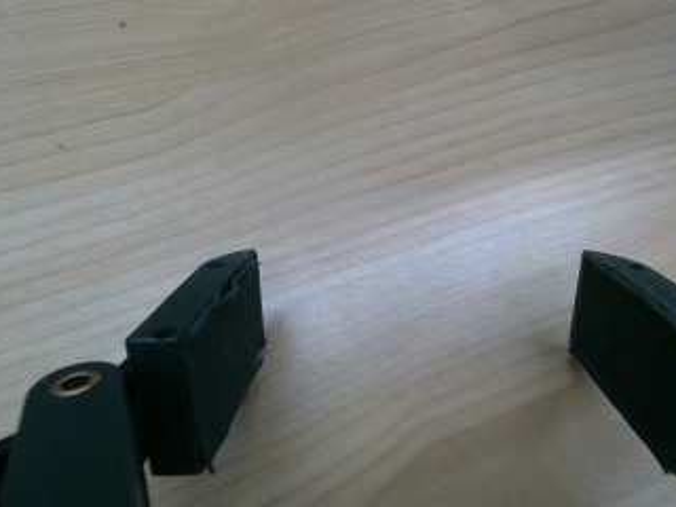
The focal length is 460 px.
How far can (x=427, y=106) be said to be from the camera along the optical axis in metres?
0.14

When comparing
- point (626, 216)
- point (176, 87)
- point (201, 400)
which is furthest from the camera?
point (176, 87)

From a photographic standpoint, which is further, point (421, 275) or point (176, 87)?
point (176, 87)

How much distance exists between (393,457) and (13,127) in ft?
0.47

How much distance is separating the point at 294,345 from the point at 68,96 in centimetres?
11.0

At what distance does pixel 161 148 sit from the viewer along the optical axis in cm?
13.7

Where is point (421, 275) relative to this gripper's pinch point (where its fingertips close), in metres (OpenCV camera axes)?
(0.003, -0.002, 0.002)

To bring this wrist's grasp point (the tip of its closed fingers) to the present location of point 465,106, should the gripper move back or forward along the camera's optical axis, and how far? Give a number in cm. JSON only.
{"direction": "forward", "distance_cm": 2.8}

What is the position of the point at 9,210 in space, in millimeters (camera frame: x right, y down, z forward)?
(-88, -12, 129)

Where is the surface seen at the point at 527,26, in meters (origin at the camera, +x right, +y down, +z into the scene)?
(0.067, -0.081, 0.158)

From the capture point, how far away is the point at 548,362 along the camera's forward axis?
0.10 meters

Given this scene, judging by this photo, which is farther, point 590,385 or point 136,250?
point 136,250

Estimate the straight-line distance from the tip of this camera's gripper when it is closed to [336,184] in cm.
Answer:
3.6

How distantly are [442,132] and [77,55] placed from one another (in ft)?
0.40

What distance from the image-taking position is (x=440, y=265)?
0.12m

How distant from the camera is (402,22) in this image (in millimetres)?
161

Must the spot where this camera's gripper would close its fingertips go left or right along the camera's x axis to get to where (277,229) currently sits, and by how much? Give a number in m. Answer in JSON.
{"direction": "left", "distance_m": 0.034}

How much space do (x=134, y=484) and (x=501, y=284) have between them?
0.09 m

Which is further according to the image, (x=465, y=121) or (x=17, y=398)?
(x=465, y=121)

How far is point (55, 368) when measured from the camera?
4.23 inches

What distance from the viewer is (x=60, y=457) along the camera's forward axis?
52 mm

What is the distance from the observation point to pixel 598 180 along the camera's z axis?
125mm

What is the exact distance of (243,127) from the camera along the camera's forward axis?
0.458 ft

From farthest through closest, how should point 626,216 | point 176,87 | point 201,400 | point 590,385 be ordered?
point 176,87, point 626,216, point 590,385, point 201,400

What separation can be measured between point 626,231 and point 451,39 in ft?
0.29

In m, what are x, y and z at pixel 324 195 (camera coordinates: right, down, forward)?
(-0.004, -0.016, 0.127)

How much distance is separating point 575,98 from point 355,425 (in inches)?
4.74
